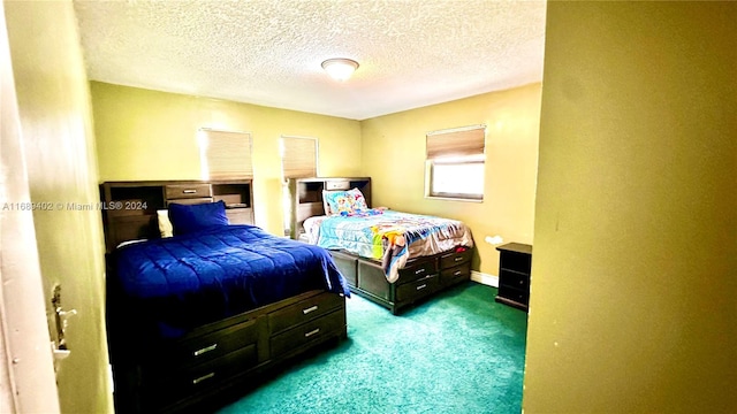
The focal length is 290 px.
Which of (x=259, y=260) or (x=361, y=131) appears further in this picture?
(x=361, y=131)

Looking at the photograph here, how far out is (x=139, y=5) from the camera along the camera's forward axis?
62.7 inches

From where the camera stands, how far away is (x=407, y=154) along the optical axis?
4.37m

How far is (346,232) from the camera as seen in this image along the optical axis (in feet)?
11.0

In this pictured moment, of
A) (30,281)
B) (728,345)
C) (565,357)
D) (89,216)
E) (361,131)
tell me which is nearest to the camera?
(30,281)

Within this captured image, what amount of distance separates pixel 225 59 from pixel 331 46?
2.98 feet

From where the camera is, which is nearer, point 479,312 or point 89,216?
point 89,216

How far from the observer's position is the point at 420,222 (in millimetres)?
3432

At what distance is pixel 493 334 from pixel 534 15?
2362 millimetres

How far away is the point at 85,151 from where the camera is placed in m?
1.68

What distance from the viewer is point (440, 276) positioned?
3307 mm

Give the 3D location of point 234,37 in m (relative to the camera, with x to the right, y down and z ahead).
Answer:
(-0.91, -1.15, 1.97)

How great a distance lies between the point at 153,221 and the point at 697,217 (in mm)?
3904

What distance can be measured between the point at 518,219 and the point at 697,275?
3.05m

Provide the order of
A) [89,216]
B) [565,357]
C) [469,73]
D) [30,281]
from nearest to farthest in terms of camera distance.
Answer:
[30,281], [565,357], [89,216], [469,73]

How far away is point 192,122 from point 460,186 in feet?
11.2

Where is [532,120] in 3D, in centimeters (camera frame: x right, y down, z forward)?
(175, -93, 310)

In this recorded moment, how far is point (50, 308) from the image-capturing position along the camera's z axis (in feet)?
1.40

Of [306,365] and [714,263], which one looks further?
[306,365]

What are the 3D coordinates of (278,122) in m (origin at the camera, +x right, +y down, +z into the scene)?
(-1.28, -1.19, 4.10)

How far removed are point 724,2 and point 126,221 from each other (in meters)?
3.96

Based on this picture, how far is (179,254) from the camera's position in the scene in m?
2.19

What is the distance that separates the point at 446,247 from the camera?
11.0 ft
